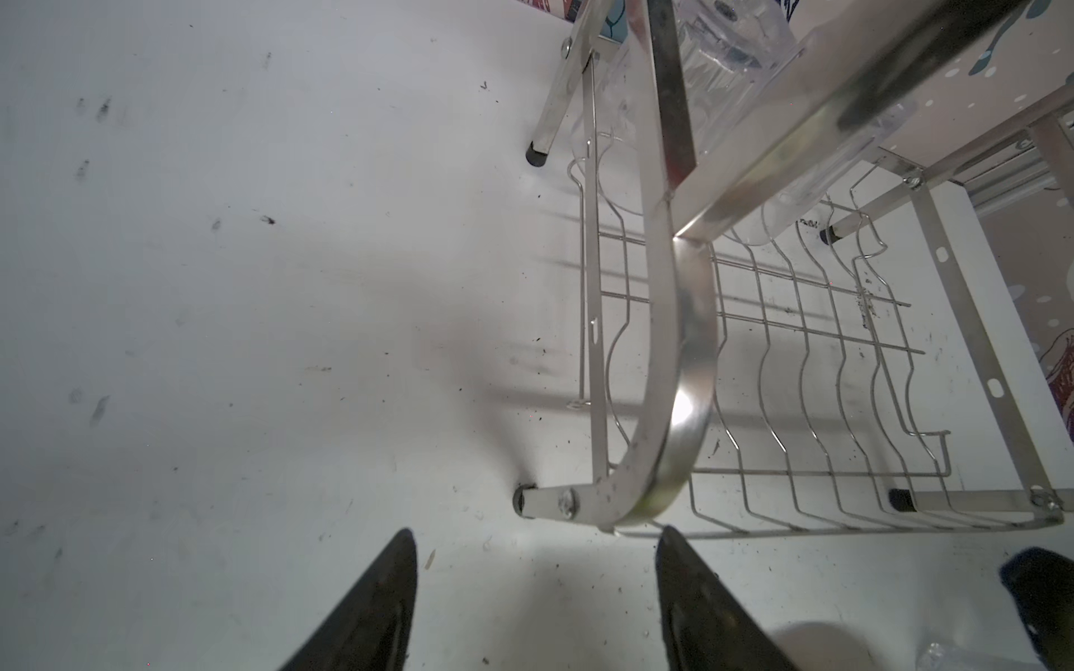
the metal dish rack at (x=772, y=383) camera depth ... 29.5 cm
